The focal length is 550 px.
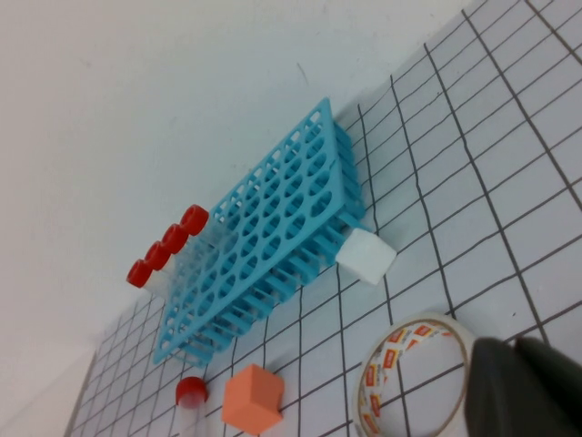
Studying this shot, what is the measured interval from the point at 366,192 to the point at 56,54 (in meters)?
0.364

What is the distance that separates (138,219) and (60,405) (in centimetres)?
36.2

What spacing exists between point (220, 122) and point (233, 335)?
0.255 metres

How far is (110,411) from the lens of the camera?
0.691 metres

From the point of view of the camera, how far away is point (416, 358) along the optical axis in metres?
0.339

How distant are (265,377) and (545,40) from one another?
328mm

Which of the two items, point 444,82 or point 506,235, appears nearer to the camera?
point 506,235

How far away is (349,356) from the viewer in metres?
0.386

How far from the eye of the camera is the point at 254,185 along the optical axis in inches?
22.76

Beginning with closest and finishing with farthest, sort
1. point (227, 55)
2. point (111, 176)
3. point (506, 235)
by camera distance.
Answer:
1. point (506, 235)
2. point (227, 55)
3. point (111, 176)

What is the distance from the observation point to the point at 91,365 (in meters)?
0.847

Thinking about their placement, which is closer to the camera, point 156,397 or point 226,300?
point 226,300

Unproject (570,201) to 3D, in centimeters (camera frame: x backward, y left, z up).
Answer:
(-31.7, -16.4, 1.4)

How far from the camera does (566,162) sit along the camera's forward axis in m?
0.335

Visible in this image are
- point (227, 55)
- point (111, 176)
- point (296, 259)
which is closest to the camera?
point (296, 259)

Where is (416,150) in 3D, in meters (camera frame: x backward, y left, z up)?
(-0.461, -0.111, 0.063)

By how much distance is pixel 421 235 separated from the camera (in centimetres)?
39.8

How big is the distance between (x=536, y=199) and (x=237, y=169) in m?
0.413

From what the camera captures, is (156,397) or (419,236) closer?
(419,236)

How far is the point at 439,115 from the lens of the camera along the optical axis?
18.24 inches

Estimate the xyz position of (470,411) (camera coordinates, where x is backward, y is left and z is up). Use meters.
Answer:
(-0.114, -0.038, -0.038)

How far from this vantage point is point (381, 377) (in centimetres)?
34.8

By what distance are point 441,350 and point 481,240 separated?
7.6 centimetres
